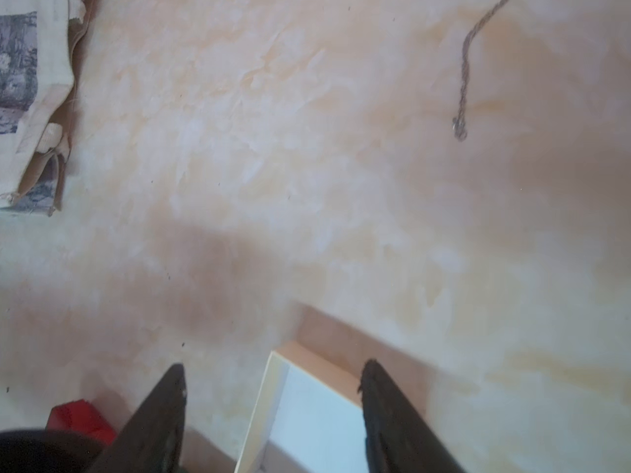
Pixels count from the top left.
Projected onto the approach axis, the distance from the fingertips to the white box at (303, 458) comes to five centimetres.
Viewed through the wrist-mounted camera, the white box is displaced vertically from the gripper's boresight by fourteen centimetres down.
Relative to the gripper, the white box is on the right.
